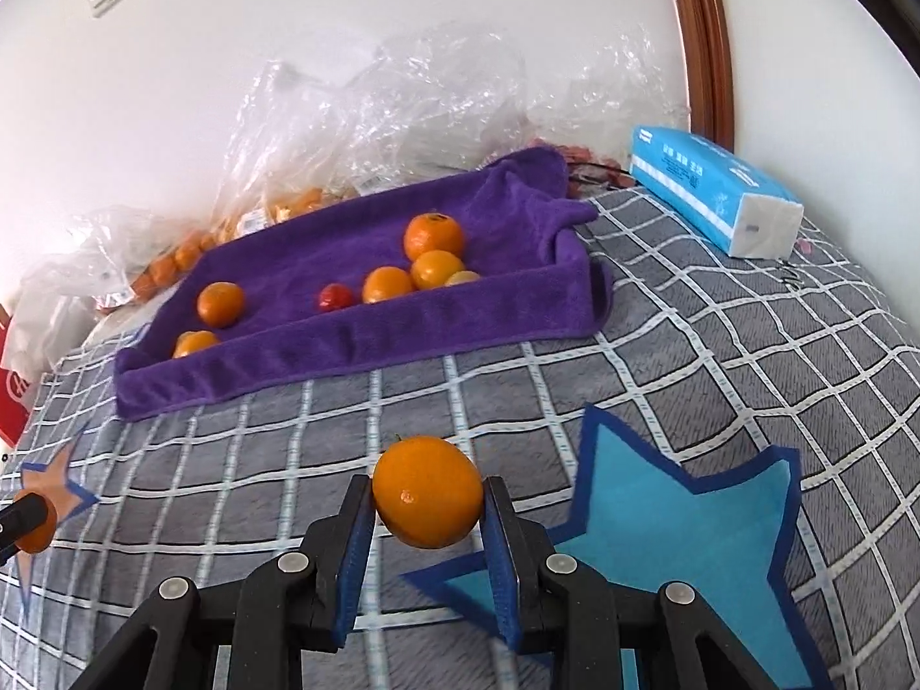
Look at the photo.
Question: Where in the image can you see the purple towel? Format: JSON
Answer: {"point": [381, 332]}

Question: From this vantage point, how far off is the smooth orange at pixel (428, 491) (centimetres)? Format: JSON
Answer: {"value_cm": 10.3}

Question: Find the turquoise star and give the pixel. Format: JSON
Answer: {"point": [667, 560]}

